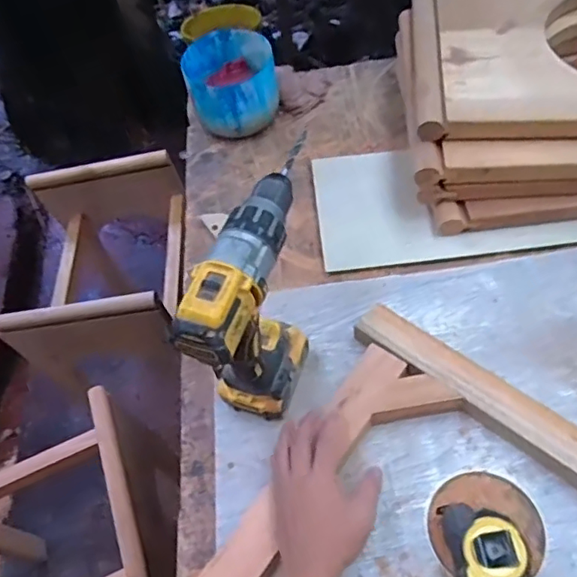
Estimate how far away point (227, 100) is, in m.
0.936
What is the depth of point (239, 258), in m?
0.585
